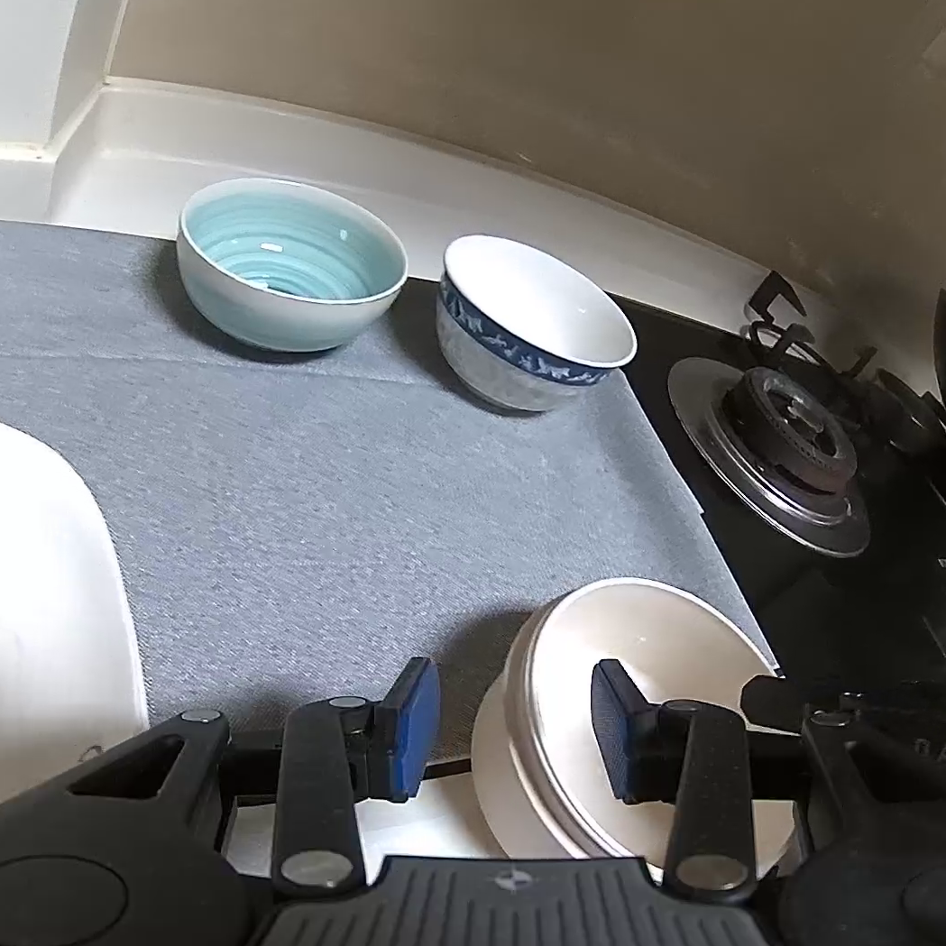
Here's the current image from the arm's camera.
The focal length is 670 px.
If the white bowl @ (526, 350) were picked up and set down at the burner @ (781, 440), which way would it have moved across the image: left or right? right
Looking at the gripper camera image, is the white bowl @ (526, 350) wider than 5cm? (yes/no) yes
